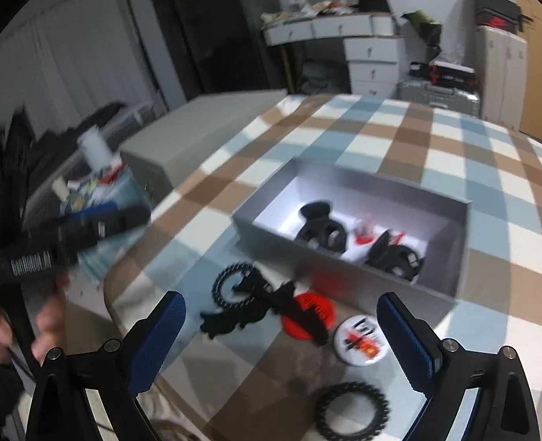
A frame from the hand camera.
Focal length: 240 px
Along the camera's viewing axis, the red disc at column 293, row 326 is 17.3cm out.
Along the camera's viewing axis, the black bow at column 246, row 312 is 19.1cm out.
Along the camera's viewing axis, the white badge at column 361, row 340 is 15.1cm out.
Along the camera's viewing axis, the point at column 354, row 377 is 13.8cm out.
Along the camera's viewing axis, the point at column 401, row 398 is 11.4cm out.
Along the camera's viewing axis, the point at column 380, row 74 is 117.1cm out.
